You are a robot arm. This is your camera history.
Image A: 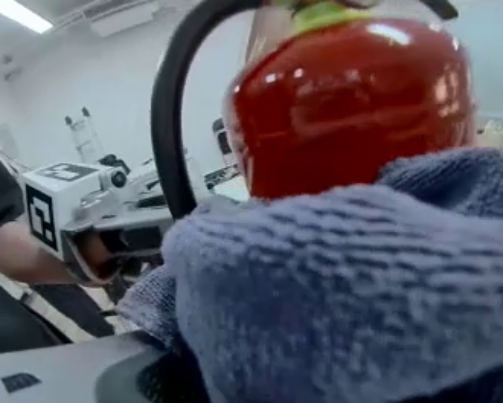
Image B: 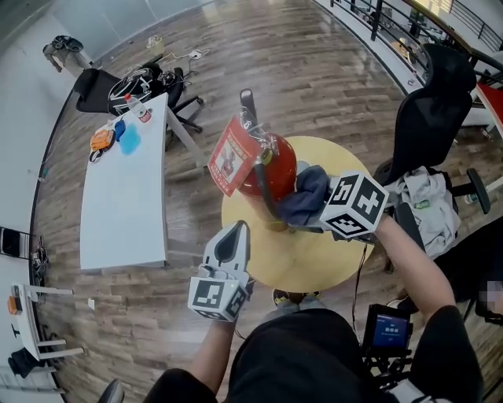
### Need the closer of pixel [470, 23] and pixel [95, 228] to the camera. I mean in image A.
pixel [95, 228]

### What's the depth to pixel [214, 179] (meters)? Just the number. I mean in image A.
4.06

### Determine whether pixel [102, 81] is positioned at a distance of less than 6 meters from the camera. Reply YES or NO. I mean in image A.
YES

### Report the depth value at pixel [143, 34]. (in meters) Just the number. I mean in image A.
3.23

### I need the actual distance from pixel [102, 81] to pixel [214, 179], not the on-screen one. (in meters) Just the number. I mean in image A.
2.54

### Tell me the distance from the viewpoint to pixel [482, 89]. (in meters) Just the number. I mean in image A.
2.90

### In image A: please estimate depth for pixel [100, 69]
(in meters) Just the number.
3.30

